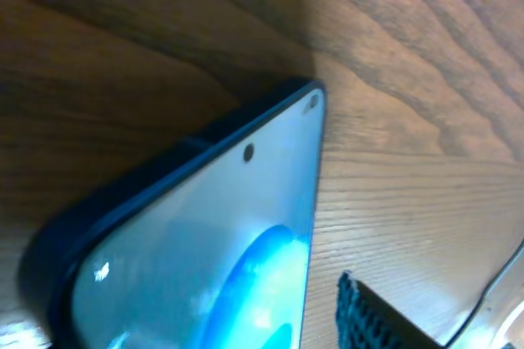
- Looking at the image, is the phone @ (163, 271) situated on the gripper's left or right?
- Left.
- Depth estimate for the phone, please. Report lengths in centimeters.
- About 7.1 cm.
